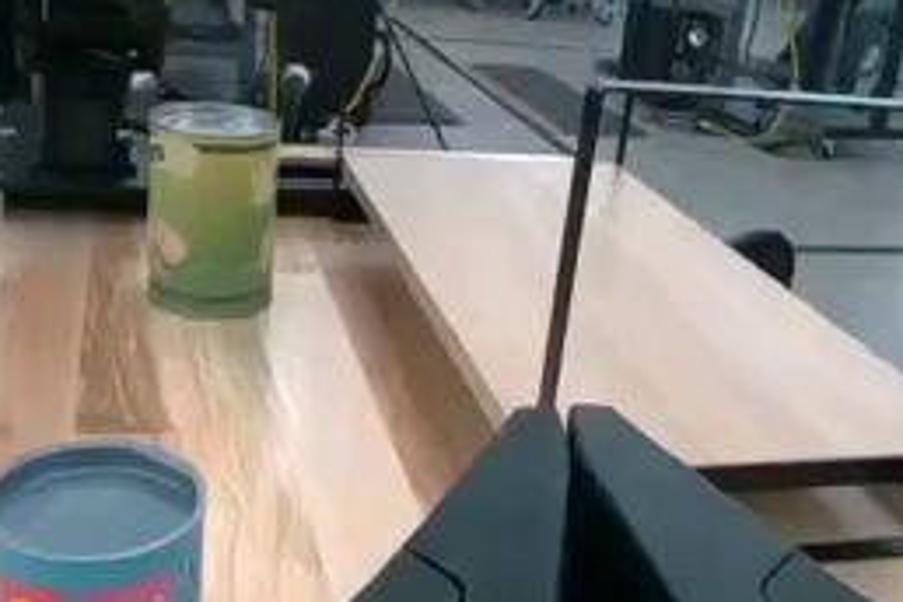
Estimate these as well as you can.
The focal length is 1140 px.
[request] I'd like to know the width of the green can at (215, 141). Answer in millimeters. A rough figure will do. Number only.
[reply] 66
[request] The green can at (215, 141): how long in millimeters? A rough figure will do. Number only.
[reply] 111
